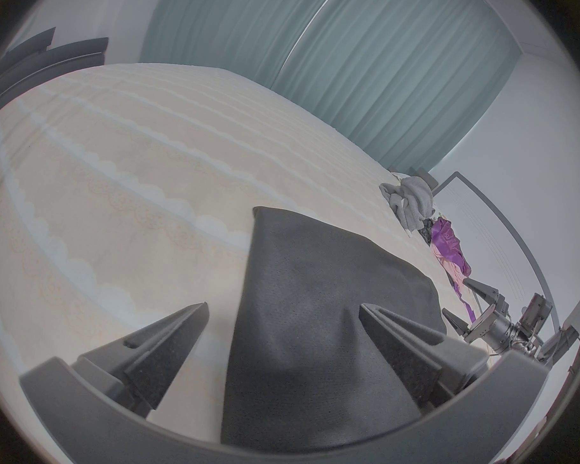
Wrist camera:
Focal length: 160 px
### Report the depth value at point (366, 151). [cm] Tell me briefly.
Along the camera's viewing axis, point (366, 151) is 134.1 centimeters out.

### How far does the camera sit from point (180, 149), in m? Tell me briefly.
The camera sees point (180, 149) at a depth of 0.145 meters.

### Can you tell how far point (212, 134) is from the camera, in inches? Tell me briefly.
In this image, the depth of point (212, 134) is roughly 7.6 inches.

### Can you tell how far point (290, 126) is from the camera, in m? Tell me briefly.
Point (290, 126) lies at roughly 0.401 meters from the camera.

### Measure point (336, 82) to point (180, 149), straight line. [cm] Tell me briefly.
The real-world distance between point (336, 82) and point (180, 149) is approximately 146.2 centimeters.

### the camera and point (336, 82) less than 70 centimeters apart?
no

